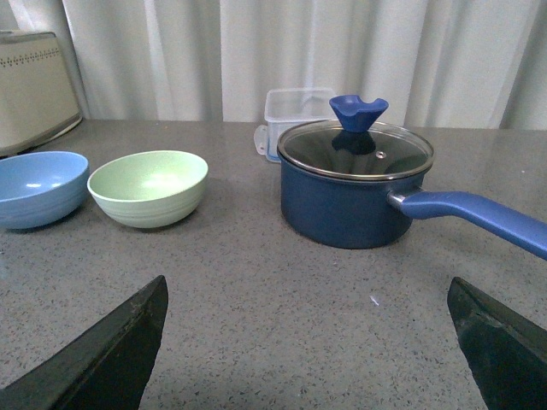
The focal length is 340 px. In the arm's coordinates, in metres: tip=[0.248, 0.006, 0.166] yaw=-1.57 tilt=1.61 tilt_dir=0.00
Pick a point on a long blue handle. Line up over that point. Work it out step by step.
Long blue handle: at (511, 225)
Going straight down, the gripper lands: below the image
Error right in the image: about 0.151 m
Error up in the image: about 0.119 m
Image right, in the arm's axes = (cos(yaw), sin(yaw)) = (cos(-1.57), sin(-1.57)) = (0.001, -1.000)
Image up, in the arm's axes = (-sin(yaw), cos(yaw)) = (1.000, 0.001)
Move = error right * image right + error up * image up = 0.151 * (0.001, -1.000) + 0.119 * (1.000, 0.001) = (0.119, -0.151) m
Target = tip + move = (0.248, 0.006) + (0.119, -0.151) = (0.367, -0.145) m
Distance to move = sqrt(0.119^2 + (-0.151)^2) = 0.192 m
Lined up before moving (within 0.02 m)? 0.192 >= 0.02, so no
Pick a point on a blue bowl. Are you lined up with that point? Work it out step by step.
Blue bowl: at (40, 204)
Going straight down, the gripper lands: below the image
Error right in the image: about -0.258 m
Error up in the image: about 0.239 m
Image right, in the arm's axes = (cos(yaw), sin(yaw)) = (cos(-1.57), sin(-1.57)) = (0.001, -1.000)
Image up, in the arm's axes = (-sin(yaw), cos(yaw)) = (1.000, 0.001)
Move = error right * image right + error up * image up = -0.258 * (0.001, -1.000) + 0.239 * (1.000, 0.001) = (0.239, 0.258) m
Target = tip + move = (0.248, 0.006) + (0.239, 0.258) = (0.487, 0.264) m
Distance to move = sqrt(0.239^2 + 0.258^2) = 0.352 m
Lined up (within 0.02 m)? 0.352 >= 0.02, so no
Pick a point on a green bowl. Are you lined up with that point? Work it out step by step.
Green bowl: at (152, 188)
Going straight down, the gripper lands: below the image
Error right in the image: about -0.170 m
Error up in the image: about 0.325 m
Image right, in the arm's axes = (cos(yaw), sin(yaw)) = (cos(-1.57), sin(-1.57)) = (0.001, -1.000)
Image up, in the arm's axes = (-sin(yaw), cos(yaw)) = (1.000, 0.001)
Move = error right * image right + error up * image up = -0.170 * (0.001, -1.000) + 0.325 * (1.000, 0.001) = (0.325, 0.170) m
Target = tip + move = (0.248, 0.006) + (0.325, 0.170) = (0.573, 0.176) m
Distance to move = sqrt(0.325^2 + 0.170^2) = 0.367 m
Lined up (within 0.02 m)? 0.367 >= 0.02, so no
